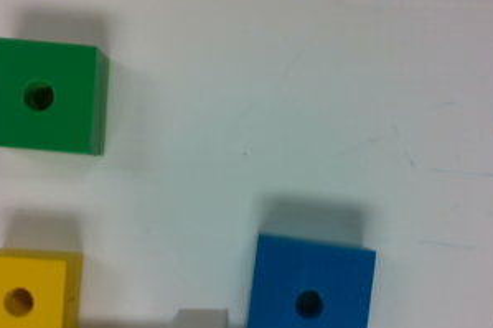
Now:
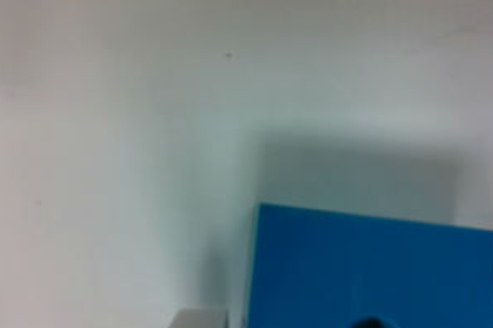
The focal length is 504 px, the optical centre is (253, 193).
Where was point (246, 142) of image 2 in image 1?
[253, 199]
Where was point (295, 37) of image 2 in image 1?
[280, 145]
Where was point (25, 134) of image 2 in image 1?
[142, 194]
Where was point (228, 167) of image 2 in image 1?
[244, 212]
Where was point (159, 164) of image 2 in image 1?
[208, 210]
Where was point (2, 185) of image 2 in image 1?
[131, 219]
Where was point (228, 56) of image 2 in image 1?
[245, 155]
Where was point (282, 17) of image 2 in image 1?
[274, 135]
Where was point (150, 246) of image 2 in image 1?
[203, 252]
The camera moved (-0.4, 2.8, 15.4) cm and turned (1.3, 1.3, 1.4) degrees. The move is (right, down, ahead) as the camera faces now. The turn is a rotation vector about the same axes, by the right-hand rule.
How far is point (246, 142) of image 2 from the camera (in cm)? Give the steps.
Match in image 1: (253, 199)
Lens distortion: small
Without the rotation = (253, 199) rotated by (-1.3, -1.3, -1.4) degrees = (242, 211)
Disparity in y = 211 - 142 = 69 px
Pixels from centre = 211 - 193 = 18 px
Depth = (focal length × move down - pixels from centre × move ahead) / disparity = (504 × 2.8 - 18 × 15.4) / 69 = (1411.2 - 277.2) / 69 = 1134 / 69 = 16.4 cm
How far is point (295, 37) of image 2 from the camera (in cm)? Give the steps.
Match in image 1: (280, 145)
Lens distortion: small
Without the rotation = (280, 145) rotated by (-1.3, -1.3, -1.4) degrees = (267, 156)
Disparity in y = 156 - 37 = 119 px
Pixels from centre = 156 - 193 = -37 px
Depth = (focal length × move down - pixels from centre × move ahead) / disparity = (504 × 2.8 - (-37) × 15.4) / 119 = (1411.2 - (-569.8)) / 119 = 1981 / 119 = 16.6 cm
